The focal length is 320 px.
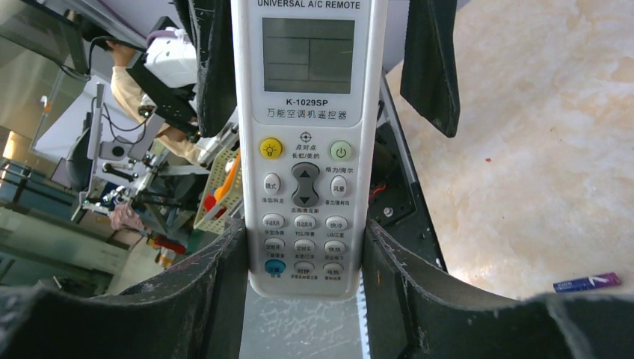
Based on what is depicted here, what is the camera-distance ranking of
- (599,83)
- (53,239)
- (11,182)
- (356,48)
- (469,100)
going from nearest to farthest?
(356,48) → (599,83) → (469,100) → (11,182) → (53,239)

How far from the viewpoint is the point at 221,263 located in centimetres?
9.6

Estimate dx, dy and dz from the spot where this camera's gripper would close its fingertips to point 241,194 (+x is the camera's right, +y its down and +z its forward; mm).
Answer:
(-184, 12, 651)

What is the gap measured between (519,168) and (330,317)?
0.31 metres

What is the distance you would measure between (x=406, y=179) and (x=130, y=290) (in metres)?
0.44

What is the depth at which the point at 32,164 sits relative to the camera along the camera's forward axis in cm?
366.0

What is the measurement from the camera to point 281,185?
4.84 inches

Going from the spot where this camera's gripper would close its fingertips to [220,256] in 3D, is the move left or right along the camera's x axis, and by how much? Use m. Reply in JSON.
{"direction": "left", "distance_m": 0.025}

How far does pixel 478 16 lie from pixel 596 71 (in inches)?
9.74

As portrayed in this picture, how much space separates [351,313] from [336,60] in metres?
0.40

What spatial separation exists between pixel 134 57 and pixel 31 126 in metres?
3.96

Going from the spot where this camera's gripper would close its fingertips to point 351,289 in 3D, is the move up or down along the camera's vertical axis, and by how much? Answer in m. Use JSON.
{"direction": "down", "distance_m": 0.027}

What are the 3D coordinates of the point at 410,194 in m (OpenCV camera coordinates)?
(0.132, 0.017, 0.455)

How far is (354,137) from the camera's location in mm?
115

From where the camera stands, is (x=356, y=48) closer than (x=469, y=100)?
Yes

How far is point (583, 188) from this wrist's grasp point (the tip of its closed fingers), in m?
0.29

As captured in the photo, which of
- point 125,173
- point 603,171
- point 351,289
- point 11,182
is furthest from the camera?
point 11,182

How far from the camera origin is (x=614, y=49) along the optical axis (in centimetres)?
33.6

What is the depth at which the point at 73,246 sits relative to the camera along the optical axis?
448.9 cm

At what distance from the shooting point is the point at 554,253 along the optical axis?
29.2 centimetres

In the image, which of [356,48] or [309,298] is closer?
[356,48]

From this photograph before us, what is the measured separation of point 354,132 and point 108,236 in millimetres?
5613

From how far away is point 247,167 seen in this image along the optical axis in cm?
12.1

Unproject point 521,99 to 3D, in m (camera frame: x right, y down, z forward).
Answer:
(0.251, -0.101, 0.393)

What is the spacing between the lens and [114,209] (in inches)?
115.58

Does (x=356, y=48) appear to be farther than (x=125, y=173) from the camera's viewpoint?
No

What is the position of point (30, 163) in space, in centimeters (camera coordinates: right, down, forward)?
(-326.7, -20.9, 363.6)
